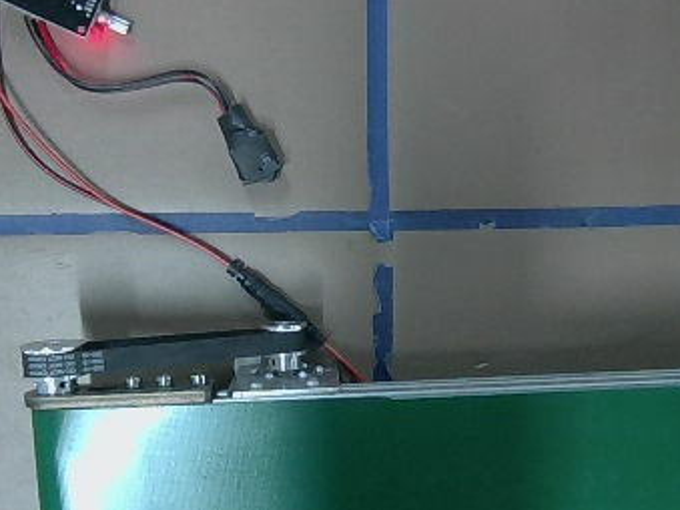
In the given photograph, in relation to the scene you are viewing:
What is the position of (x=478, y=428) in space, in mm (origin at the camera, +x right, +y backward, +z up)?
(60, -398, -75)

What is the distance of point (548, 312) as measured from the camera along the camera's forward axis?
47.0cm

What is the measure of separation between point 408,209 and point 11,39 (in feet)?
0.679

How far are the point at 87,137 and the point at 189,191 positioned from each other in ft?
0.181

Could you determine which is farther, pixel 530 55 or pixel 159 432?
pixel 530 55

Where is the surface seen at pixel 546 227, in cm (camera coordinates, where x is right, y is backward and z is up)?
(10.3, -46.7, 1.3)

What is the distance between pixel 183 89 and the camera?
1.494 feet

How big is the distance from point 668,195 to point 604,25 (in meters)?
0.089

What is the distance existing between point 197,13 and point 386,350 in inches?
7.36

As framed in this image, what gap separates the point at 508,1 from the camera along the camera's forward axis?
45.8 centimetres

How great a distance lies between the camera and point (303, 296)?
46.5 cm

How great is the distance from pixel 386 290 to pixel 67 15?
0.197 meters

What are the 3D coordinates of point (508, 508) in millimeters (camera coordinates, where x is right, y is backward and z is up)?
(74, -401, -111)

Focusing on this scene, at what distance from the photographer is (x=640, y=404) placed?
15.72 inches

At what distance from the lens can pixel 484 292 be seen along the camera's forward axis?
0.468m

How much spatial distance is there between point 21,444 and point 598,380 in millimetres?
285

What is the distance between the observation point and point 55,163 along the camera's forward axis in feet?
1.495

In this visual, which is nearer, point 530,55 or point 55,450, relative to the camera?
point 55,450

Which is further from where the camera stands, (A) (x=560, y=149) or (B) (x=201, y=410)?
(A) (x=560, y=149)

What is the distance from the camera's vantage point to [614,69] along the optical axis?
1.519 ft

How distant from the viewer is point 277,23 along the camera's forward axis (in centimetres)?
45.5
